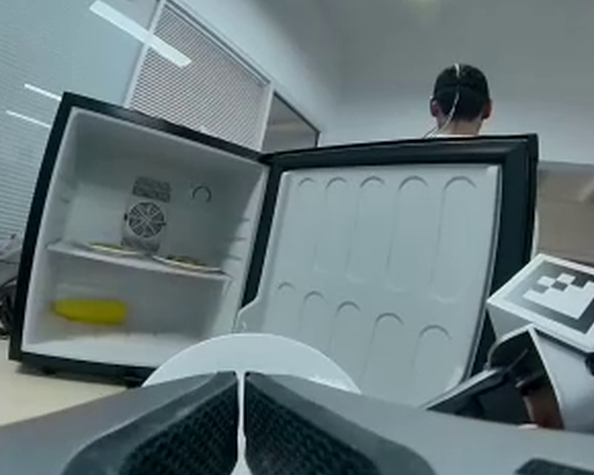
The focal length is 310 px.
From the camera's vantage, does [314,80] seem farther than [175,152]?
Yes

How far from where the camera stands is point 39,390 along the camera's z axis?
1.175ft

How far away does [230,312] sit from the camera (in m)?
0.60

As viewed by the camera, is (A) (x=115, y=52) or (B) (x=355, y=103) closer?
(A) (x=115, y=52)

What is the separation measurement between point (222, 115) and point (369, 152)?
5.989 feet

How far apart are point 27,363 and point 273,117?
2628 mm

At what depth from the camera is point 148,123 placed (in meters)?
0.46

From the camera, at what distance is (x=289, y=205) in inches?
20.97

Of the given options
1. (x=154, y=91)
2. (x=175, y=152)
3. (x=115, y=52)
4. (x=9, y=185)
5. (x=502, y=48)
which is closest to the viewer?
(x=175, y=152)

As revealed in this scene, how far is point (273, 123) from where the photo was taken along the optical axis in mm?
2679

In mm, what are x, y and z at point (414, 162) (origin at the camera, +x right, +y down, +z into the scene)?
(159, -97, 405)

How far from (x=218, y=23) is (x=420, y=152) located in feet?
6.99

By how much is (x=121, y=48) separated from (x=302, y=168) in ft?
4.93

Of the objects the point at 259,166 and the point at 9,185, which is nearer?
the point at 259,166

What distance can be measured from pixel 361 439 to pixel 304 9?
3.36 meters

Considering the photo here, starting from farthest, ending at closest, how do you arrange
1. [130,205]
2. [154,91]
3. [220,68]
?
[220,68] → [154,91] → [130,205]

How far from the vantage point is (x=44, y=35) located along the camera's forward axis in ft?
3.13

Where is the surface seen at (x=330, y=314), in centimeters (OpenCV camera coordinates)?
(5.0, 11.2, 45.2)

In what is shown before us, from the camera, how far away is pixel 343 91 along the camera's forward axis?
318.0 centimetres

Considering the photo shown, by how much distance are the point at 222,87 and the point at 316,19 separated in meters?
1.58

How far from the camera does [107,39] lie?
4.028 ft

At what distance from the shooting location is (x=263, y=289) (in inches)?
20.72

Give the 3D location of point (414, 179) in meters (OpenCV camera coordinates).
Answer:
(0.156, -0.075, 0.403)
